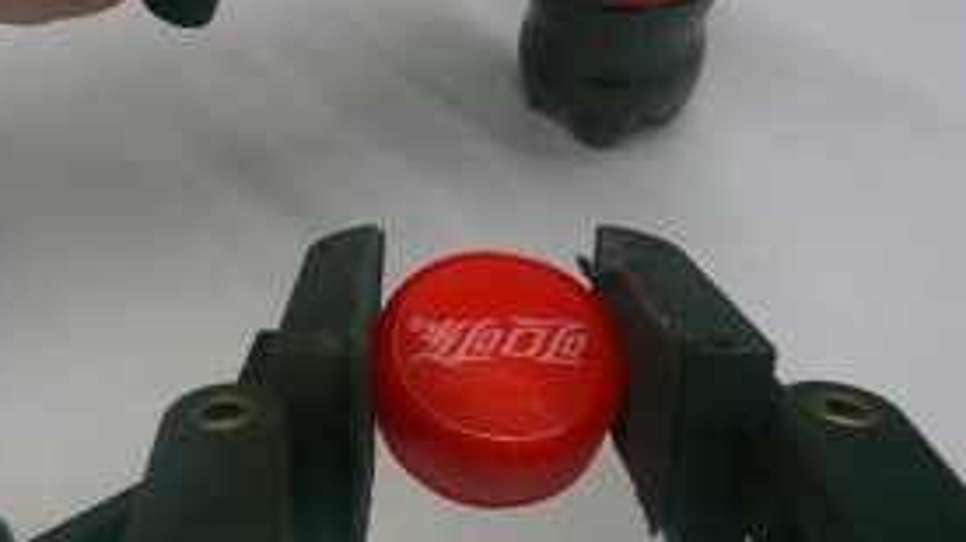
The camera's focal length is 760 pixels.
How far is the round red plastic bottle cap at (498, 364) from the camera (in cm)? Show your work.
Actual size: about 3.0 cm
Opposite edges: (498, 253), (498, 508)
Size in the image = 508 - 253 = 255 px
Distance = focal length * actual size / size in the image = 760 * 3.0 / 255 = 8.9 cm
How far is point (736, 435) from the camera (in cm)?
7.4
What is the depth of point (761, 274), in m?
0.23
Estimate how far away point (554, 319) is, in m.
0.09
